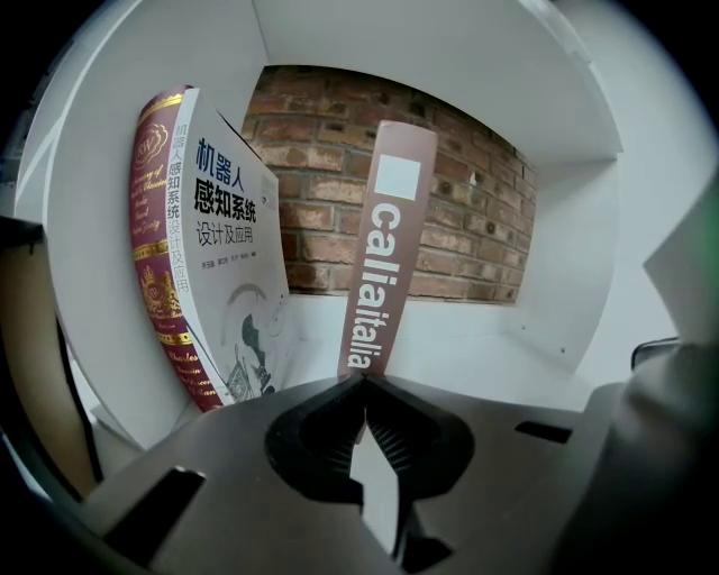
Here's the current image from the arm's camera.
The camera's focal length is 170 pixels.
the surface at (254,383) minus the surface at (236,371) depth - 23 millimeters
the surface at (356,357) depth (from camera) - 109 millimeters
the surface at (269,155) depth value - 252 millimeters
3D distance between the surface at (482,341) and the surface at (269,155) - 605 millimeters
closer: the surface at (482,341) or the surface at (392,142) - the surface at (392,142)
